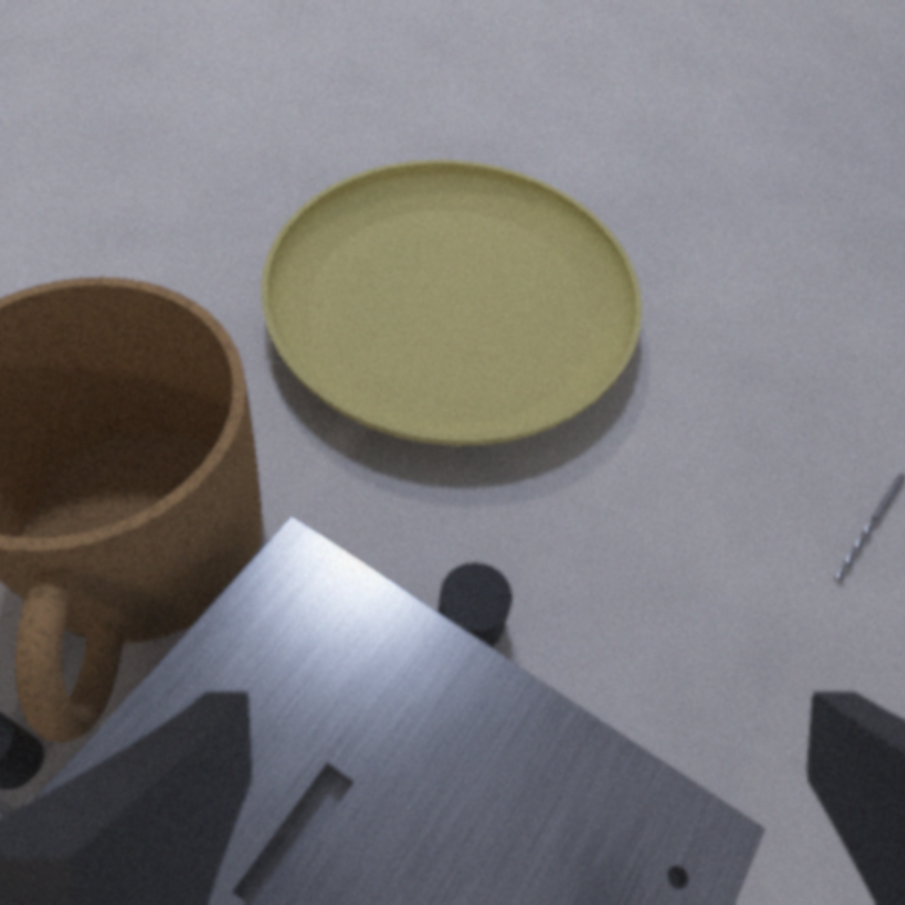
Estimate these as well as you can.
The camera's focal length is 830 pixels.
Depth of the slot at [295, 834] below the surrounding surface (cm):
1 cm
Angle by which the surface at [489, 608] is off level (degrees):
0°
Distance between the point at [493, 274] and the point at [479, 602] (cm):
16 cm
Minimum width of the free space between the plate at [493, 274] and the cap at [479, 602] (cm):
5 cm
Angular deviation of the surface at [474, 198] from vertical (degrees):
60°
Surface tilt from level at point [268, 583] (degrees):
0°
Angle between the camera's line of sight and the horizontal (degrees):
57°
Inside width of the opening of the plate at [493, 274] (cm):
15 cm
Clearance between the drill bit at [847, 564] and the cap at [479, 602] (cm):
12 cm
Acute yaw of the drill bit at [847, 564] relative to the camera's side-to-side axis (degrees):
50°
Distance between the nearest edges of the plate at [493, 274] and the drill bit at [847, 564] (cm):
10 cm
